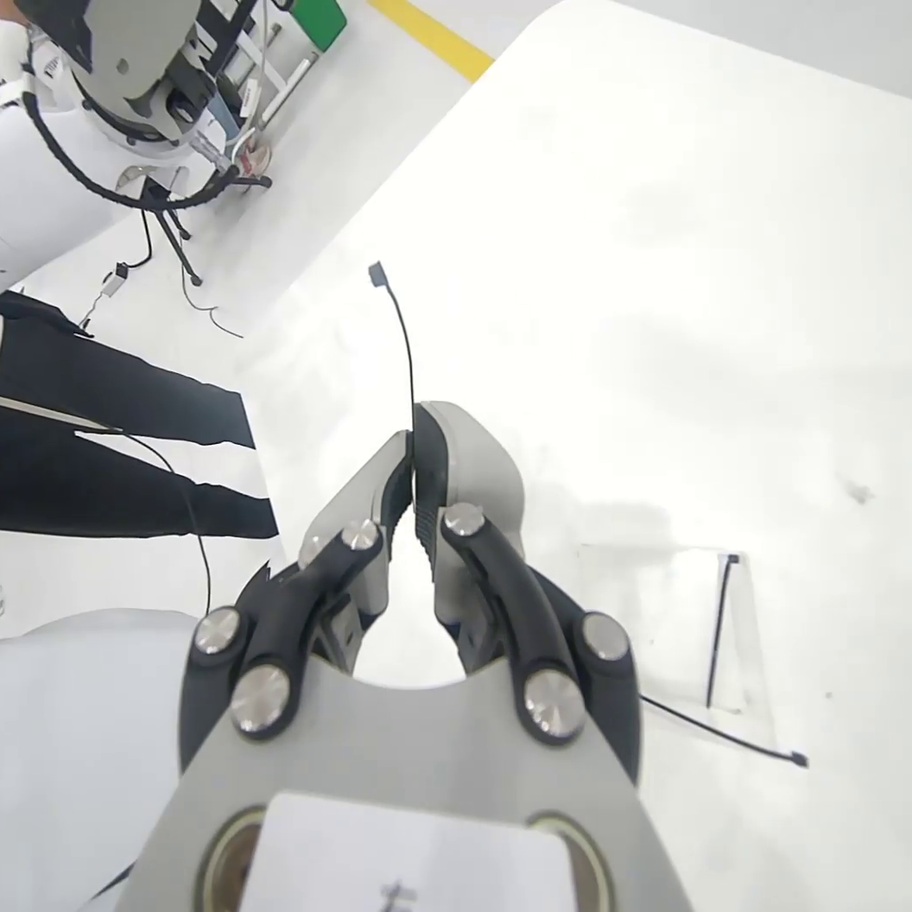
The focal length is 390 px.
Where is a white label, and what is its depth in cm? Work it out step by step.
Position in the image: (321, 856)
Edge pixels: (256, 852), (566, 852)
Apparent size = 566 - 256 = 310 px
True size ≈ 3.6 cm
Distance from the camera = focal length · true size / apparent size = 390 · 3.6 / 310 = 4.5 cm
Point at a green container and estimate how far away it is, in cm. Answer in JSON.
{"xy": [326, 29], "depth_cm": 198.6}
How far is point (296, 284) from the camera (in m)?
0.534
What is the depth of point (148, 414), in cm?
81.5
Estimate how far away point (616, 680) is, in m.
0.062
